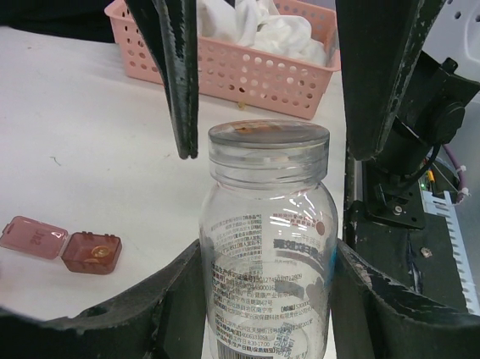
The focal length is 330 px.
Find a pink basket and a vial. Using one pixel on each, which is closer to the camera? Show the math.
Pink basket: pixel (242, 75), depth ≈ 42.5 cm
Vial: pixel (268, 220), depth ≈ 9.7 cm
Comparison: 9.7 < 42.5
Closer to the camera: vial
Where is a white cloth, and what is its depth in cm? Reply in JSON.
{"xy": [255, 25], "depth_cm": 44.2}
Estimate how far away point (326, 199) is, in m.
0.109
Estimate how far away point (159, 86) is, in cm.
45.0
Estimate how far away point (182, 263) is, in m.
0.110
